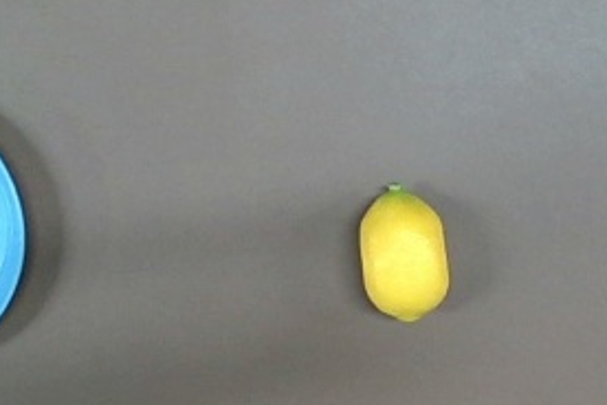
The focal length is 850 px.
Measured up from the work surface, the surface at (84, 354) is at 0.0 cm.
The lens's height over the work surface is 59.9 cm.
